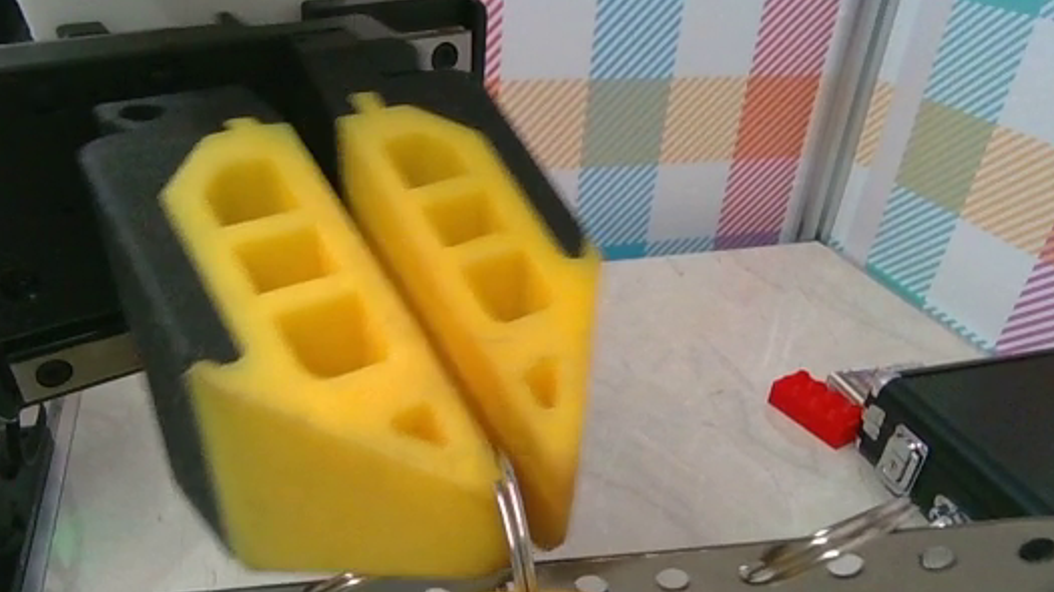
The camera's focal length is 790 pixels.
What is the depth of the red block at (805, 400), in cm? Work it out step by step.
Physical span ≈ 6.6 cm
Edge pixels: (775, 382), (857, 433)
Apparent span = sqrt((857 - 775)^2 + (433 - 382)^2) = 97 px
Depth = focal length * physical span / apparent span = 790 * 6.6 / 97 = 53.8 cm
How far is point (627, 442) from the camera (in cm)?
53.7
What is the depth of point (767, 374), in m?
0.62
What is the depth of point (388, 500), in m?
0.09
